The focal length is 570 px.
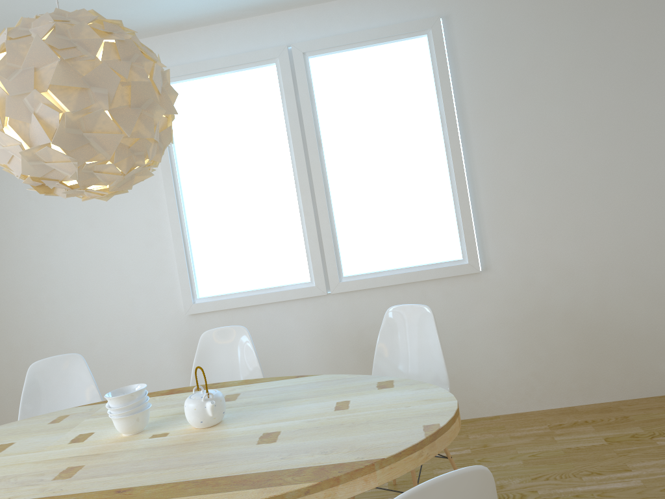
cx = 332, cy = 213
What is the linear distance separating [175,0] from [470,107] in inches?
72.1

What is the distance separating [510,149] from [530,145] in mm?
121

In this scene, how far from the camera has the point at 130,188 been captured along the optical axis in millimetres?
2025

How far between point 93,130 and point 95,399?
179 centimetres

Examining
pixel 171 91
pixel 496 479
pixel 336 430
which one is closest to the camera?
pixel 336 430

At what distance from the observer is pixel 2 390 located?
12.7 ft

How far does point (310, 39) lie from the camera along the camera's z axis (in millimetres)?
3609

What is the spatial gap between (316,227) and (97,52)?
2.03 meters

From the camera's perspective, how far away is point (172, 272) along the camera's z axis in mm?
3734

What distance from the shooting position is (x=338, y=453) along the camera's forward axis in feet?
5.46

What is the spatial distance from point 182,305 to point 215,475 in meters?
2.19

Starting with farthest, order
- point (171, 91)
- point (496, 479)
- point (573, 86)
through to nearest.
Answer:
point (573, 86) → point (496, 479) → point (171, 91)

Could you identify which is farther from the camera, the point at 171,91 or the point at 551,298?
the point at 551,298

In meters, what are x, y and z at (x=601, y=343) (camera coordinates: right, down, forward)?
(1.63, 0.79, 3.48)

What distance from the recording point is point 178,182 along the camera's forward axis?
12.1ft

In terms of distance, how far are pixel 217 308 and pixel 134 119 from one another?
2076 millimetres

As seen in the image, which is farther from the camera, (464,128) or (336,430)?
(464,128)

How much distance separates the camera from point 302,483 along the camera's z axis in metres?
1.51

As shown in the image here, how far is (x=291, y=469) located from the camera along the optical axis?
5.27ft

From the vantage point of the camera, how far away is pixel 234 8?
345cm

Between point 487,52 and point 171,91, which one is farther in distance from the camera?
point 487,52

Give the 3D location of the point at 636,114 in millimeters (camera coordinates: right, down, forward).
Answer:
(1817, -592, 3432)

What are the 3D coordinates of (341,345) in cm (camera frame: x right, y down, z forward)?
(6, 84, 364)
